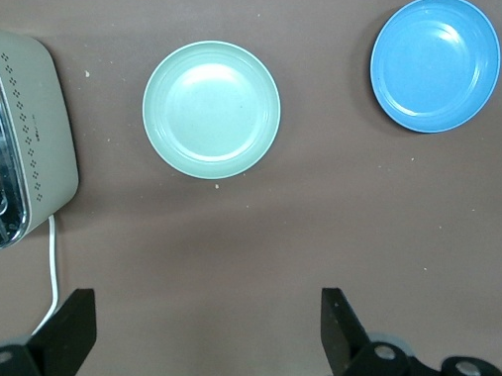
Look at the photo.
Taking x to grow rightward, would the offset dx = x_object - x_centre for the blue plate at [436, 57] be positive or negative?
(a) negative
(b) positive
(b)
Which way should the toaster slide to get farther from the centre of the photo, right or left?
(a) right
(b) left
(b)
